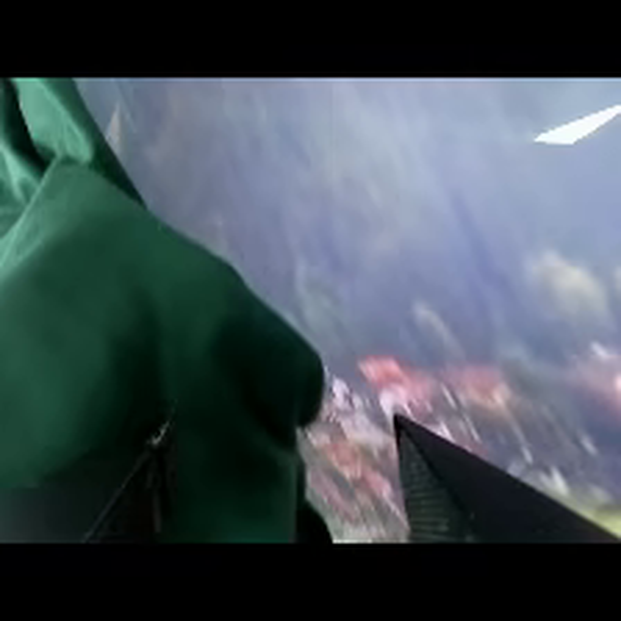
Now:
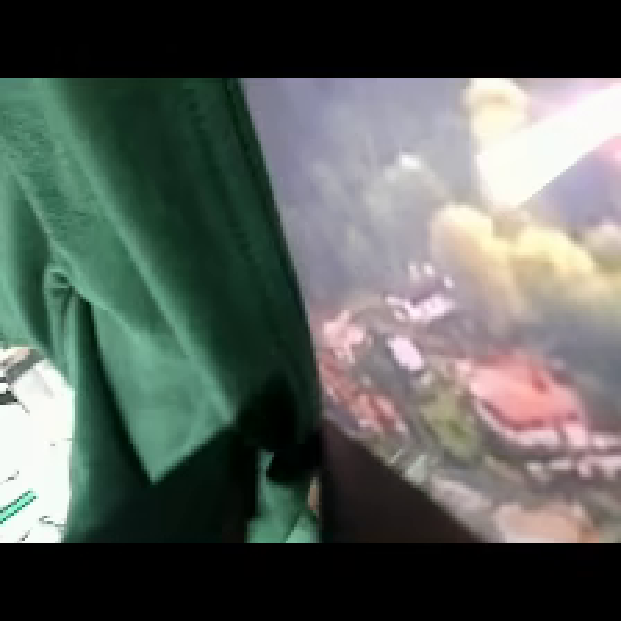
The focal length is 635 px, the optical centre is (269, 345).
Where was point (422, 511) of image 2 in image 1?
on the gripper
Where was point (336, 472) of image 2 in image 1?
on the gripper
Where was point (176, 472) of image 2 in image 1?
on the gripper
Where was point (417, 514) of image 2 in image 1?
on the gripper
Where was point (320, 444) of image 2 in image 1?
on the gripper
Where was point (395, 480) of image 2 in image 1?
on the gripper
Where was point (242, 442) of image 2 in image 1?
on the gripper
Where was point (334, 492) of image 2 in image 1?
on the gripper
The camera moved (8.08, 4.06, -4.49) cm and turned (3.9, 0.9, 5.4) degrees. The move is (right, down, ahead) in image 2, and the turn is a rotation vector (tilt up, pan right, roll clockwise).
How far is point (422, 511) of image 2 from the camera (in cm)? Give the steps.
Match in image 1: it moves with the camera, so can't triangulate
Estimated depth ≈ 13.0 cm
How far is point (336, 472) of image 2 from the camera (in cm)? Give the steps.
Match in image 1: it moves with the camera, so can't triangulate
Estimated depth ≈ 15.4 cm
